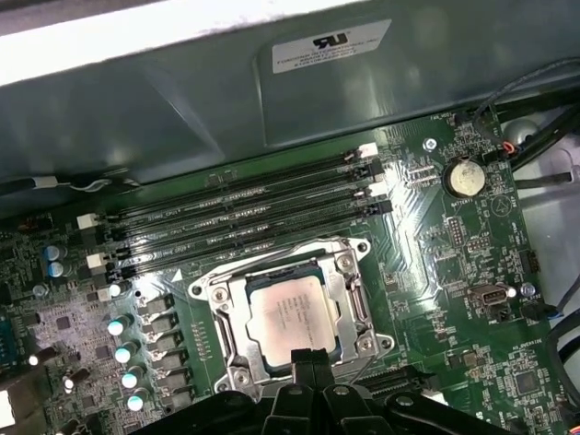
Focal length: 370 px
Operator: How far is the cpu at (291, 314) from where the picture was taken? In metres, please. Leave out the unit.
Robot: 0.194
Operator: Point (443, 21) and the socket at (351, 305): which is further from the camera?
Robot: socket at (351, 305)
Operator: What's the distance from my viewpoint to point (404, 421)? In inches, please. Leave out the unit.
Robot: 3.9
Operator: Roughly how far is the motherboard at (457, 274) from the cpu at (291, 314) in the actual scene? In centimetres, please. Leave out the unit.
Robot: 9.7
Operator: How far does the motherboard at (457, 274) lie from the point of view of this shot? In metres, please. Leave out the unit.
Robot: 0.207
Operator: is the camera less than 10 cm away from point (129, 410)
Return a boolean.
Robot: false
